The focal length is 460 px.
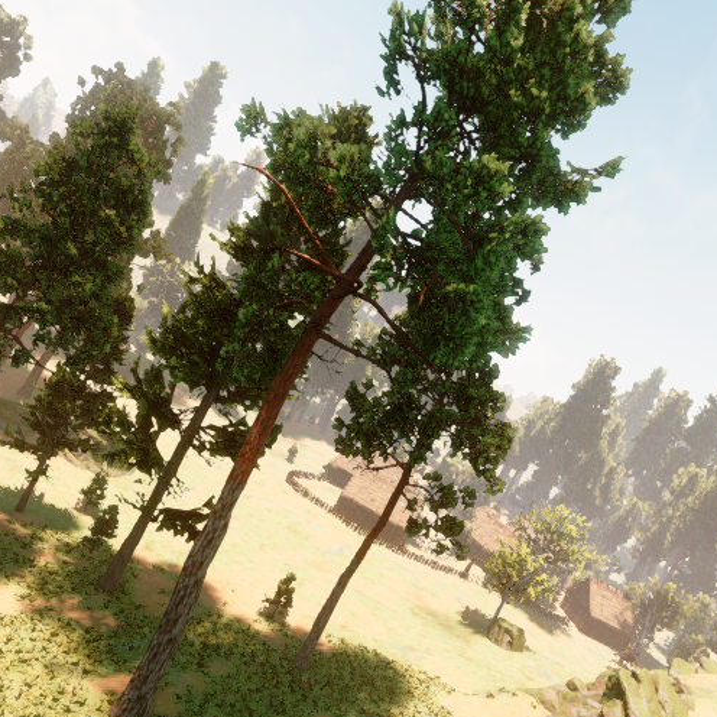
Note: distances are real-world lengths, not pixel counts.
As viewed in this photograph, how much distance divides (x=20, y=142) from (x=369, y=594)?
75087 millimetres

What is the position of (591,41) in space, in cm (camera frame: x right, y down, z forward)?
(837, -1120, 1679)

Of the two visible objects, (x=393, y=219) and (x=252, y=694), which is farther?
(x=252, y=694)

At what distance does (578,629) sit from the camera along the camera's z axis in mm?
69207

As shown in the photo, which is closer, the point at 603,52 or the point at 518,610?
the point at 603,52

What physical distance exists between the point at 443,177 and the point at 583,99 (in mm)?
6047

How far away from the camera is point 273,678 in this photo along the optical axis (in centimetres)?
2520

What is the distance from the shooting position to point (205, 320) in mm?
24197

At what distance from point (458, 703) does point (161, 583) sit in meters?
22.0

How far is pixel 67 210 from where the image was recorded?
23.3 m

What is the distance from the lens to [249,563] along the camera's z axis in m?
41.5

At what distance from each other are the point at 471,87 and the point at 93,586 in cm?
3299

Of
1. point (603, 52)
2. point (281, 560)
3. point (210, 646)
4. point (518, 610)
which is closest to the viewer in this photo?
point (603, 52)

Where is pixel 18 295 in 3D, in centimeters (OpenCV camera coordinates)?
(-1607, -285, 2347)

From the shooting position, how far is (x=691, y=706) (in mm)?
27066

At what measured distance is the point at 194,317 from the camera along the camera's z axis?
2880cm

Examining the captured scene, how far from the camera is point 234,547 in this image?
142 ft

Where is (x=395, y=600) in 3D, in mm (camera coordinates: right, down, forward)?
(4109, 26326, 48040)

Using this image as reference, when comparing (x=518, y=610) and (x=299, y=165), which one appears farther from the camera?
(x=518, y=610)

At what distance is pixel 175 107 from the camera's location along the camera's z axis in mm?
55264

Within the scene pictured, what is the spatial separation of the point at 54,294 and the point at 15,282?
315cm

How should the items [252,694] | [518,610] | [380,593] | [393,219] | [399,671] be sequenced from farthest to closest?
1. [518,610]
2. [380,593]
3. [399,671]
4. [252,694]
5. [393,219]

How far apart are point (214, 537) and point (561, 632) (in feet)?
224
